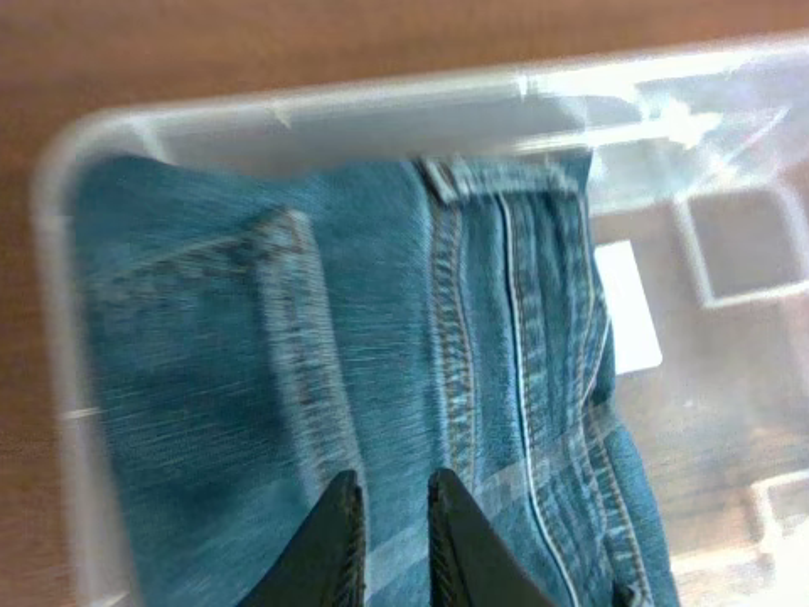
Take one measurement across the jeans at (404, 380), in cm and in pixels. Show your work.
Actual span ≈ 19.4 cm
Edges: (91, 383), (612, 379)
Apparent span = sqrt((612 - 91)^2 + (383 - 379)^2) = 521 px
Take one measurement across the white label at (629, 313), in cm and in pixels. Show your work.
Actual span ≈ 7.7 cm
Edges: (616, 243), (640, 369)
Apparent span = sqrt((640 - 616)^2 + (369 - 243)^2) = 128 px
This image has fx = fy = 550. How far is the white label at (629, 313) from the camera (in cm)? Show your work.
Depth = focal length * actual span / apparent span = 550 * 7.7 / 128 = 33.1 cm
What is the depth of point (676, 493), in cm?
31.1
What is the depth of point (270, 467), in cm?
15.6
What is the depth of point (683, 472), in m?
0.314
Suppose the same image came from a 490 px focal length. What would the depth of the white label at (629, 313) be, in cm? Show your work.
Depth = focal length * actual span / apparent span = 490 * 7.7 / 128 = 29.5 cm
